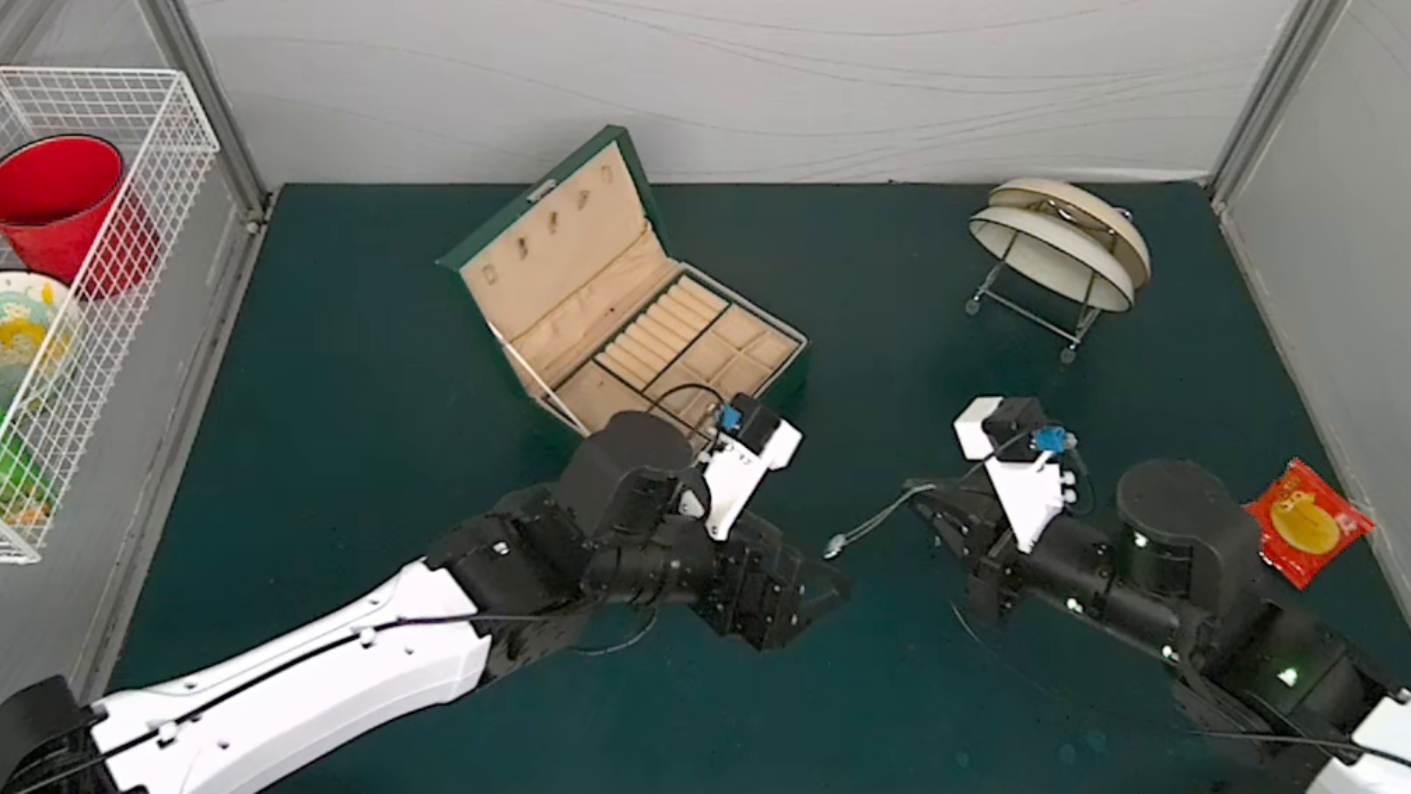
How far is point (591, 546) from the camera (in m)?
0.59
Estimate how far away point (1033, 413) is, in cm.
61.6
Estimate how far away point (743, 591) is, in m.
0.65
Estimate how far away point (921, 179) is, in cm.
126.2
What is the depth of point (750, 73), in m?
1.16
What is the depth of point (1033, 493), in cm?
62.8
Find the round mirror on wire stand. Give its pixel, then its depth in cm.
(1067, 256), 94.5 cm
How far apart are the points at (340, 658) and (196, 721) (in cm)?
6.7
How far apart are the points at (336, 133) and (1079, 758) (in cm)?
98.6
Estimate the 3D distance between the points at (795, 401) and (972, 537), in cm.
39.8
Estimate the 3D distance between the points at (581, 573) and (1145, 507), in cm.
31.9
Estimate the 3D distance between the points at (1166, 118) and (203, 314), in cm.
115.0
